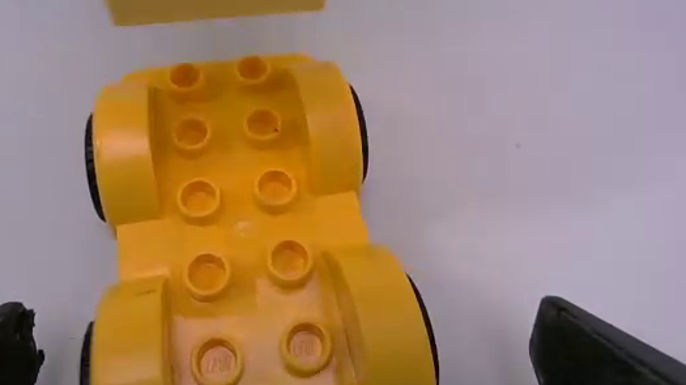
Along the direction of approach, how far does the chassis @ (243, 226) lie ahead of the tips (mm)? 16 mm
